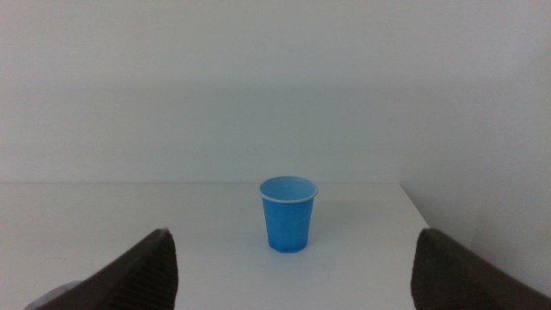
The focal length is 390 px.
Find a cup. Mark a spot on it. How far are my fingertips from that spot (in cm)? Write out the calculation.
Where the fingertips would meet: at (297, 257), depth ≈ 11.9 cm
Cup: at (287, 213), depth ≈ 45.0 cm
Ahead = object depth - fingertip depth = 45.0 - 11.9 = 33.1 cm
Right of the fingertips ≈ 0.7 cm
Down from the fingertips ≈ 3.7 cm
Total distance = sqrt(ahead^2 + right^2 + down^2) = sqrt(33.1^2 + 0.7^2 + 3.7^2) = 33.3 cm
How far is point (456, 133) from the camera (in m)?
0.66
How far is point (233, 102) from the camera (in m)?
0.62
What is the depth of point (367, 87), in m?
0.62
